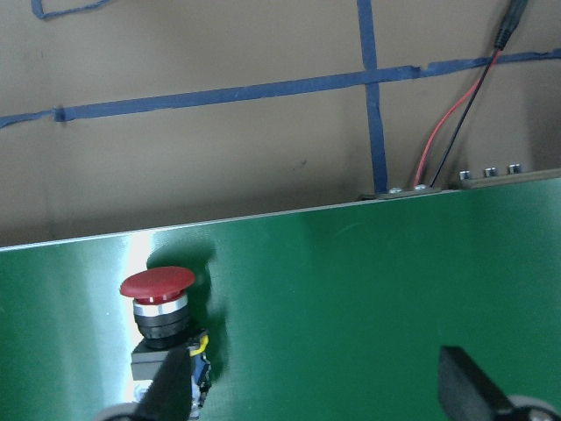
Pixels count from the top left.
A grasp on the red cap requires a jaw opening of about 22mm.
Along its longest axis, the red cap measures 37mm.
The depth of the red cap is 222mm.
